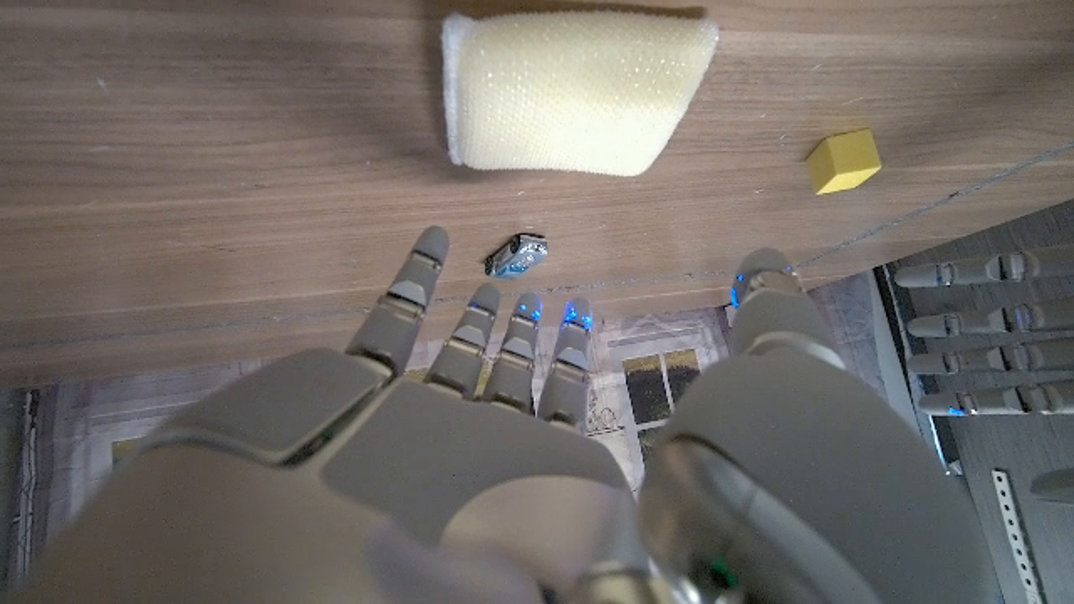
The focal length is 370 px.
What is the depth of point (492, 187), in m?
0.237
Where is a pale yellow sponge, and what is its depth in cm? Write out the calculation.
Position in the image: (573, 84)
Endpoints: (445, 93), (692, 93)
Apparent span = 692 − 445 = 247 px
Real span ≈ 9.8 cm
Distance = focal length × real span ÷ apparent span = 370 × 9.8 ÷ 247 = 14.7 cm
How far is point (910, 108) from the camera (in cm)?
22.1
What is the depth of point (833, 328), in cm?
81.4
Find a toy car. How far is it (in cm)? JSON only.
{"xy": [524, 250], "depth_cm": 31.0}
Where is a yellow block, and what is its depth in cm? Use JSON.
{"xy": [844, 158], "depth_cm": 23.4}
